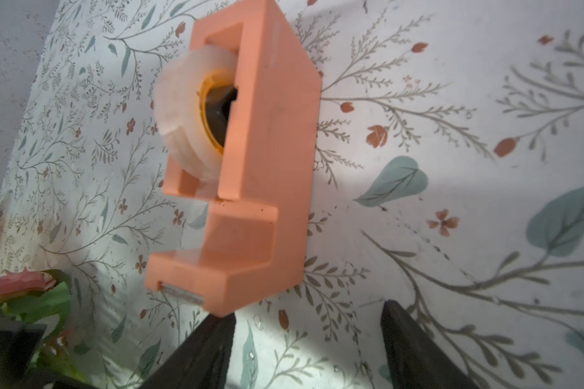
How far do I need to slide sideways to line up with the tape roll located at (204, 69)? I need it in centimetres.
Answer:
left: 3.9cm
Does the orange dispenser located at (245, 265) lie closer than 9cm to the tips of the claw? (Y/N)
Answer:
Y
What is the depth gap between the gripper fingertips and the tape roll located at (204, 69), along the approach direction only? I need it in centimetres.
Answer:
2.5cm
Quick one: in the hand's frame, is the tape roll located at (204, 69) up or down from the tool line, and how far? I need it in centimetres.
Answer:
up: 8.9cm
